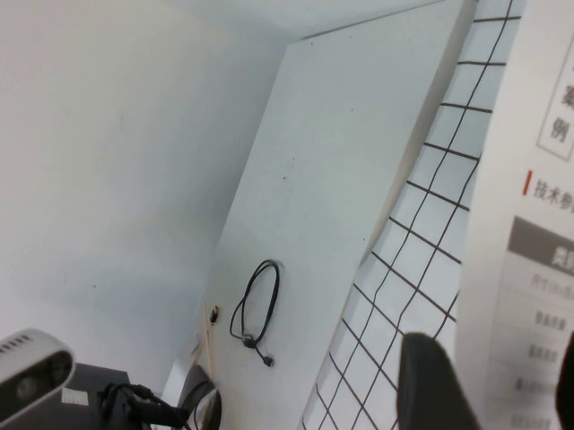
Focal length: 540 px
lens-to-surface at <65, 32> distance	4.0 feet
range to the surface at <330, 279>	2.1 feet
the surface at <178, 23> camera depth	4.2 feet
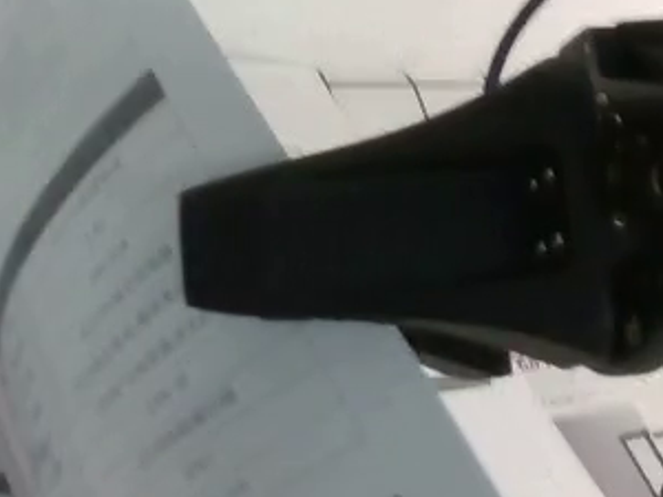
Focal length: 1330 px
lens-to-surface at <509, 155> distance	0.8 feet
range to the raised page at <87, 239>	1.0 feet
the surface at <235, 462> camera depth	0.9 feet
